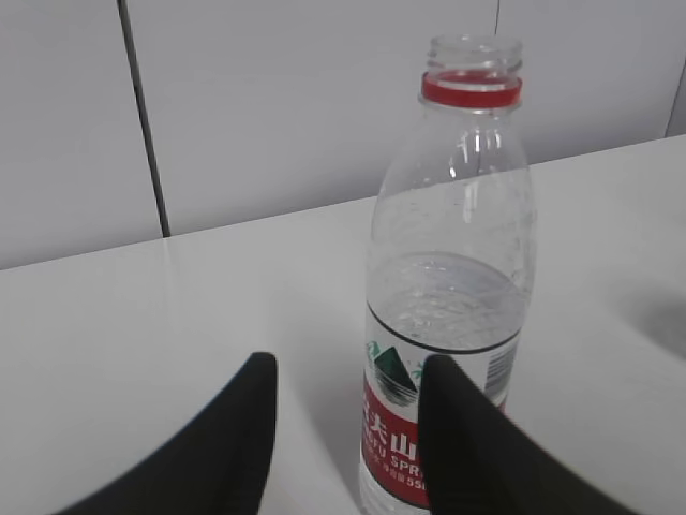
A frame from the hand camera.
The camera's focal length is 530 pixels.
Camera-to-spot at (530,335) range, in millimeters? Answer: 376 mm from the camera.
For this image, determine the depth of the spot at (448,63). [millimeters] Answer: That's 161 mm.
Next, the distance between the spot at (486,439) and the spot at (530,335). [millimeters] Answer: Somewhere around 315 mm.
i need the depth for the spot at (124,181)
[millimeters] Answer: It's about 485 mm away.
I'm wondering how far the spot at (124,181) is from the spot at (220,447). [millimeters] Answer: Close to 452 mm.
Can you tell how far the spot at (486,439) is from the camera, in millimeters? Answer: It's about 84 mm away.
